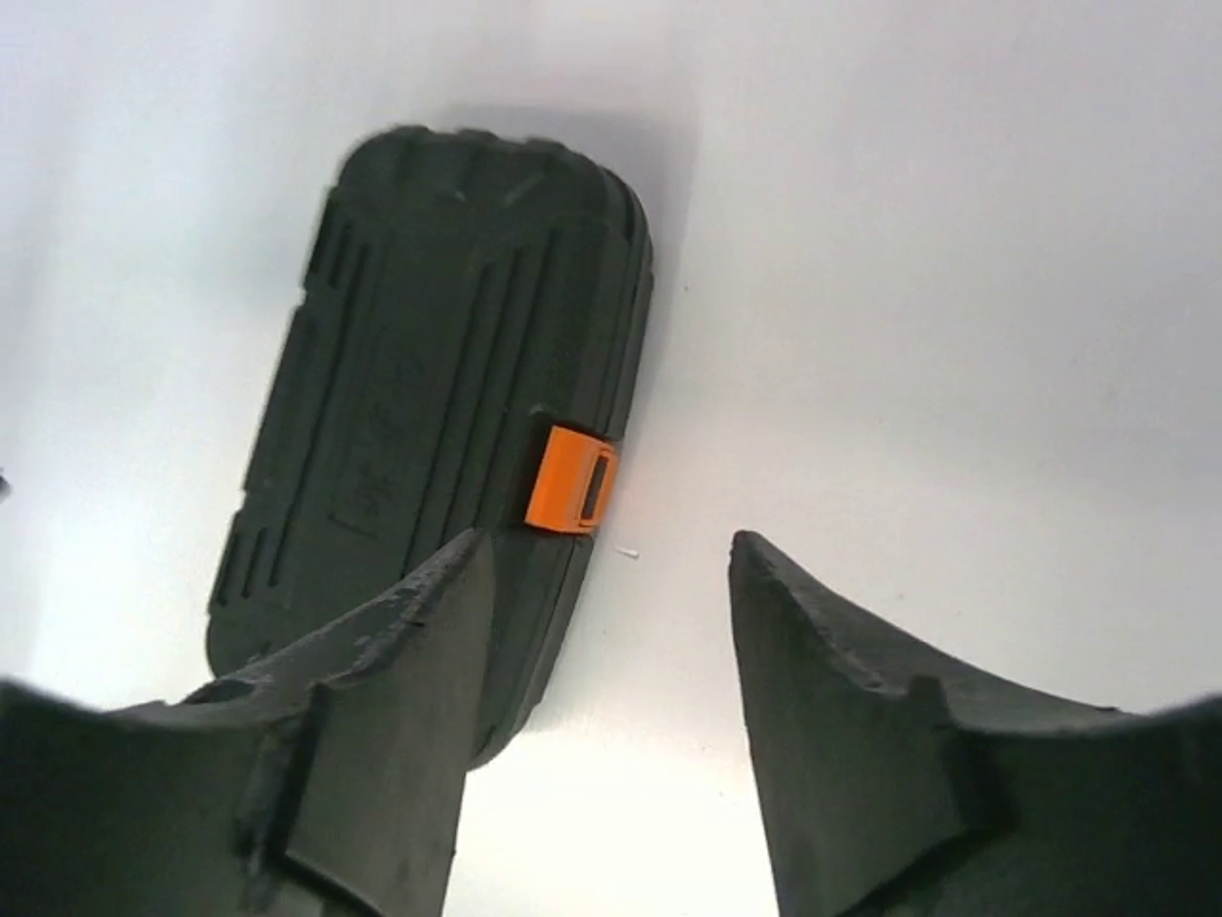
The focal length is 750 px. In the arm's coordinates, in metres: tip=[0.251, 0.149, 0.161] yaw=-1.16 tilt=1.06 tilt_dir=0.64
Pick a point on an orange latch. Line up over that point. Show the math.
Orange latch: at (579, 467)
Going straight down, the gripper lands at: (758, 547)
Offset right in the picture ~ -0.056 m
Offset up in the picture ~ 0.030 m
Picture right, in the arm's axes = (cos(yaw), sin(yaw)) = (cos(-1.16), sin(-1.16)) = (0.399, -0.917)
Picture up, in the arm's axes = (-sin(yaw), cos(yaw)) = (0.917, 0.399)
Move = offset right * picture right + offset up * picture up = -0.056 * (0.399, -0.917) + 0.030 * (0.917, 0.399) = (0.005, 0.063) m
Goal = tip + move = (0.251, 0.149) + (0.005, 0.063) = (0.256, 0.212) m
Distance to move = sqrt(0.005**2 + 0.063**2) = 0.063 m
Already lined up (within 0.02 m)? 0.063 >= 0.02, so no
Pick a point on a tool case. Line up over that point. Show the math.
Tool case: at (451, 396)
Going straight down, the gripper lands at: (758, 547)
Offset right in the picture ~ -0.100 m
Offset up in the picture ~ 0.056 m
Picture right, in the arm's axes = (cos(yaw), sin(yaw)) = (cos(-1.16), sin(-1.16)) = (0.399, -0.917)
Picture up, in the arm's axes = (-sin(yaw), cos(yaw)) = (0.917, 0.399)
Move = offset right * picture right + offset up * picture up = -0.100 * (0.399, -0.917) + 0.056 * (0.917, 0.399) = (0.011, 0.114) m
Goal = tip + move = (0.251, 0.149) + (0.011, 0.114) = (0.262, 0.263) m
Distance to move = sqrt(0.011**2 + 0.114**2) = 0.115 m
Already lined up (within 0.02 m)? 0.115 >= 0.02, so no
